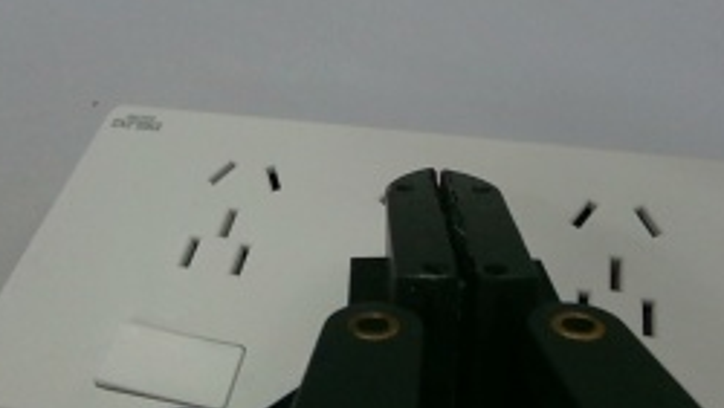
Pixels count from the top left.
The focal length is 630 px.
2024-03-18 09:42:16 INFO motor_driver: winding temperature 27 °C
From where this photo was taken, how far away is the spot at pixel (207, 270)? Answer in a sentence.
The spot at pixel (207, 270) sits 14.4 centimetres from the camera.
I'd like to know which is nearer the camera: the switch at pixel (169, 363) or pixel (102, 227). Answer in a sentence.
Checking the switch at pixel (169, 363) against pixel (102, 227), the one with less depth is the switch at pixel (169, 363).
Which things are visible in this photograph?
A black gripper, a white panel with socket slots, a white switch and a plain grey surface are visible.
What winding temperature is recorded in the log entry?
27 °C
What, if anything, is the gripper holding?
The gripper does not appear to be holding anything.
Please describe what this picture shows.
The picture shows a dark gripper with its jaws together in front of a white electrical socket panel, with a plain grey surface behind it.
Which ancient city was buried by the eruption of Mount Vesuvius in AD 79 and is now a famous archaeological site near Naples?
Pompeii
